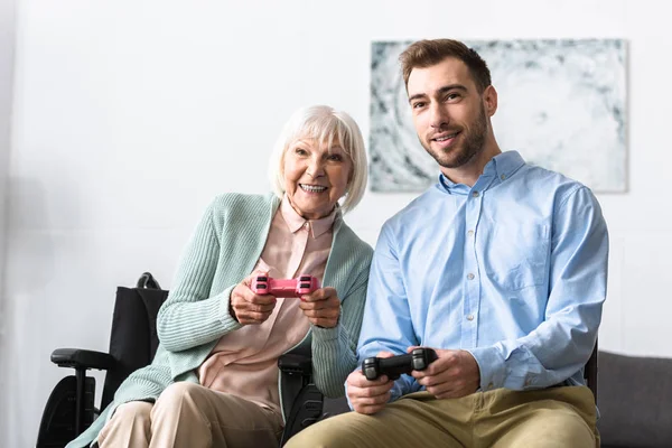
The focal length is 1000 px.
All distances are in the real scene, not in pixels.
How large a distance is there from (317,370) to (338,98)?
1.76 meters

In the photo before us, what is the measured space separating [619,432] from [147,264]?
73.9 inches

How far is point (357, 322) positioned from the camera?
2.47 metres

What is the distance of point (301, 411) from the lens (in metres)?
2.33

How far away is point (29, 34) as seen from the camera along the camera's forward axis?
4.13 meters

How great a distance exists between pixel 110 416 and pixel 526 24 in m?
2.24

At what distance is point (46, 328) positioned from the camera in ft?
13.2

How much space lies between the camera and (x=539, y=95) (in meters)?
3.71

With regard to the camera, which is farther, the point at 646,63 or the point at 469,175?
the point at 646,63

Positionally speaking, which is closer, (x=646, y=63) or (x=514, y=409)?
(x=514, y=409)

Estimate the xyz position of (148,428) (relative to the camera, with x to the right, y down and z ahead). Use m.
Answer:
(-0.41, 0.45, 2.18)

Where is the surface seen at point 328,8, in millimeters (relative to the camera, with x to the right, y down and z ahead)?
(-29, -846, 3918)

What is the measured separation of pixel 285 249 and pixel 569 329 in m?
0.81

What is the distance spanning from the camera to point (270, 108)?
3936 mm

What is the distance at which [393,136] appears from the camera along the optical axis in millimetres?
3809

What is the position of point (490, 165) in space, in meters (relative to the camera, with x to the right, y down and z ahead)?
(0.36, -0.14, 2.32)

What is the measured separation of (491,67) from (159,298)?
5.02 ft

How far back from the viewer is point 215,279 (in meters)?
2.47

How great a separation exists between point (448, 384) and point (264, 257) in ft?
2.48

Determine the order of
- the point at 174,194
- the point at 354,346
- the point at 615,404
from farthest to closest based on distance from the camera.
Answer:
the point at 174,194, the point at 615,404, the point at 354,346

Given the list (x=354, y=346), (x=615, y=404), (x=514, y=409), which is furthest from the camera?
(x=615, y=404)

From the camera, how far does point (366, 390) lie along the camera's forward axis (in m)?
2.01

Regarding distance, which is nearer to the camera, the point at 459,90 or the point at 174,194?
the point at 459,90
